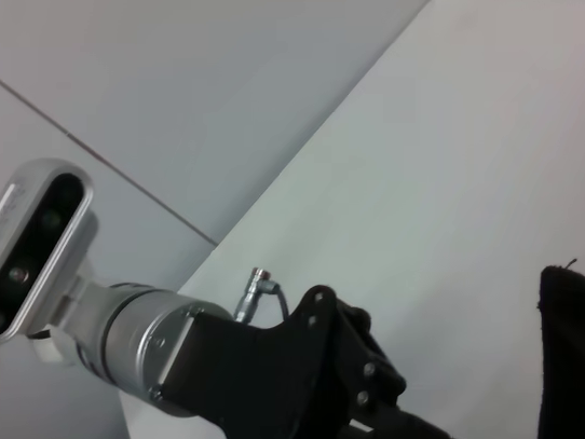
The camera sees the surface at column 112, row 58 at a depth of 26.9 in.
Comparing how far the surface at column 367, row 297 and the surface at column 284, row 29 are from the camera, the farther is the surface at column 284, row 29.
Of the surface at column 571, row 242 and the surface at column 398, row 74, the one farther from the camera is the surface at column 398, row 74.
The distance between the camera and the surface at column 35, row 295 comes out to 10.0 in.
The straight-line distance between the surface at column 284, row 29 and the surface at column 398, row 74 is 5.4 in.
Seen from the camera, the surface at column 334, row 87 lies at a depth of 31.2 in.
